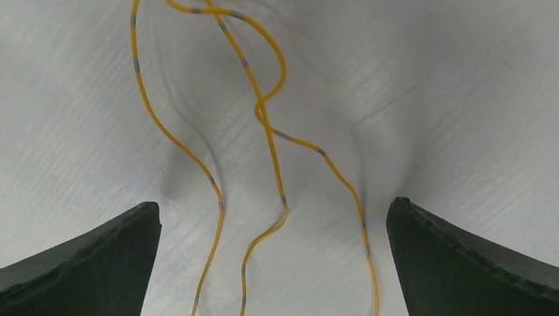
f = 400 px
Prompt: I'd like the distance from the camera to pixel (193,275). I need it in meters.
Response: About 0.176 meters

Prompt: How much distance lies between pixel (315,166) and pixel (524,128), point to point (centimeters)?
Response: About 7.5 centimeters

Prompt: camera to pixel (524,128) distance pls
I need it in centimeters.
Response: About 13.9 centimeters

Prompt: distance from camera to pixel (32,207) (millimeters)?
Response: About 166 millimeters

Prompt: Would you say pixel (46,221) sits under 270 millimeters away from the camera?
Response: Yes

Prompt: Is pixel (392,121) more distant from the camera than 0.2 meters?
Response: No

